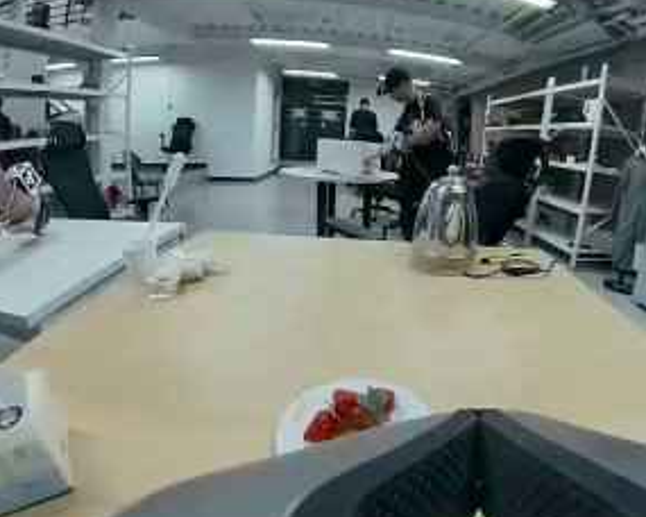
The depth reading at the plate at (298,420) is 0.34m.
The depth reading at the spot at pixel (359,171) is 2.57m.
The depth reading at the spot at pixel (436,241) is 0.70m.
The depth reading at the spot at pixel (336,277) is 0.72m.
